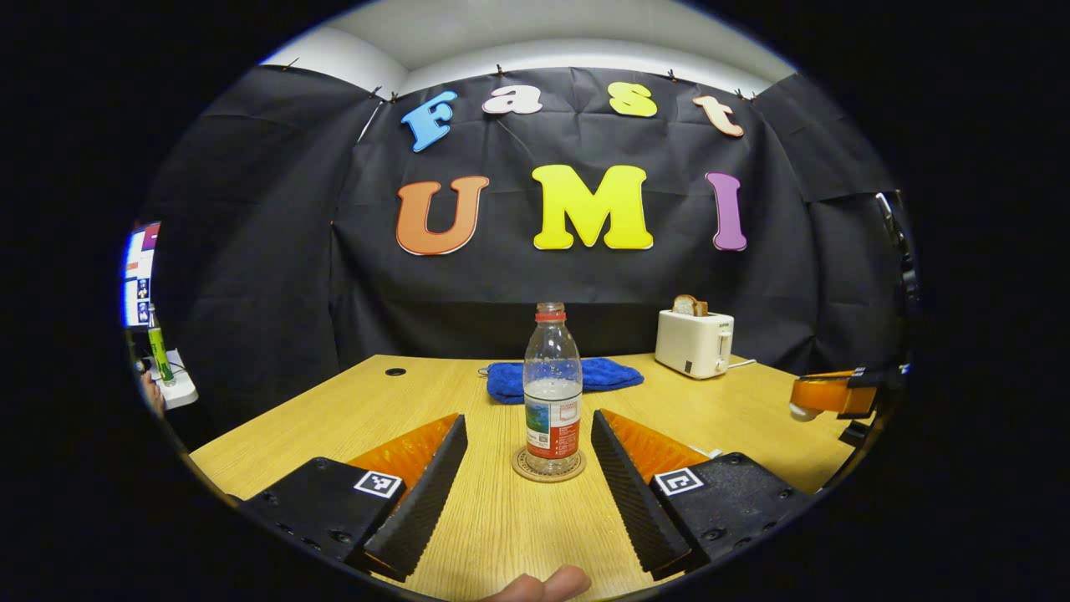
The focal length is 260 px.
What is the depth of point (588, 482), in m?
0.228
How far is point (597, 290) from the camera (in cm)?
70.0
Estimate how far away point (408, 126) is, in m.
0.710
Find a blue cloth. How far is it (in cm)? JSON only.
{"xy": [607, 377], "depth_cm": 51.8}
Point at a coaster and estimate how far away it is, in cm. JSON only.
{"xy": [525, 471], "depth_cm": 24.8}
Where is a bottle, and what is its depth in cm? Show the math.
Pixel: (552, 358)
Endpoints: (523, 388), (581, 388)
Span in pixels = 581 - 523 = 58 px
Actual span ≈ 5.5 cm
Distance = focal length * actual span / span in pixels = 260 * 5.5 / 58 = 24.7 cm
